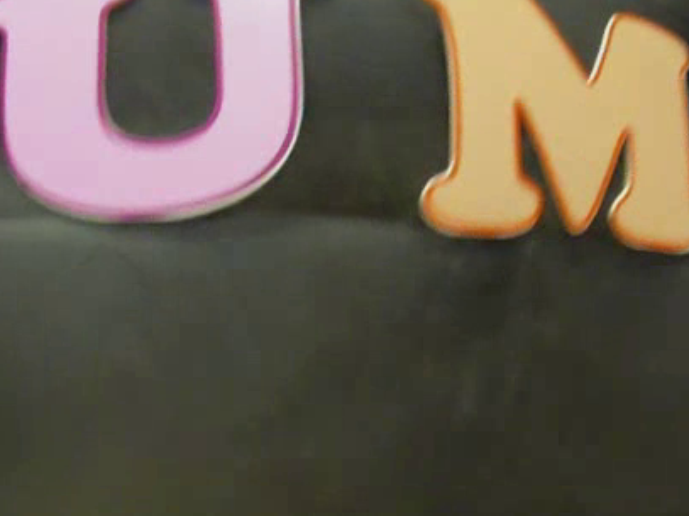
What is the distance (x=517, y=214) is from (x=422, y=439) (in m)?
0.233

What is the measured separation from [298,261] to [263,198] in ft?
0.203

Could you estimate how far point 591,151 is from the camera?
1.476 ft

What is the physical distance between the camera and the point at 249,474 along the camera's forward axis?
1.347ft

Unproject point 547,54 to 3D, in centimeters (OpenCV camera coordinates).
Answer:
(19.5, -22.2, 43.8)

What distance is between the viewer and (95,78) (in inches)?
15.98

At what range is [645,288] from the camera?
46.7cm

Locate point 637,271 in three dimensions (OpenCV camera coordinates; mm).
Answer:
(284, -7, 465)

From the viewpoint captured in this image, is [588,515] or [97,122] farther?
[588,515]

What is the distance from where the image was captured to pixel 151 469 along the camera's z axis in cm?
39.3

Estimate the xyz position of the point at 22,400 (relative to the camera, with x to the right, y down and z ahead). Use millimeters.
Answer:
(-267, 126, 374)

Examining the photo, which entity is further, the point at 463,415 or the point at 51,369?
the point at 463,415

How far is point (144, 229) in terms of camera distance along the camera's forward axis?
401mm

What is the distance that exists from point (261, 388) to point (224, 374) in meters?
0.033

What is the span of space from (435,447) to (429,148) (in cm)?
28.6

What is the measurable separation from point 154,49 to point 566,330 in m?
0.443

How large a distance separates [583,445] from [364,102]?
0.402 meters

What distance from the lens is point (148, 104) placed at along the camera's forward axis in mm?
412

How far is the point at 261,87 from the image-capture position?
417 mm

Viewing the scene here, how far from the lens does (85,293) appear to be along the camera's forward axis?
15.37 inches
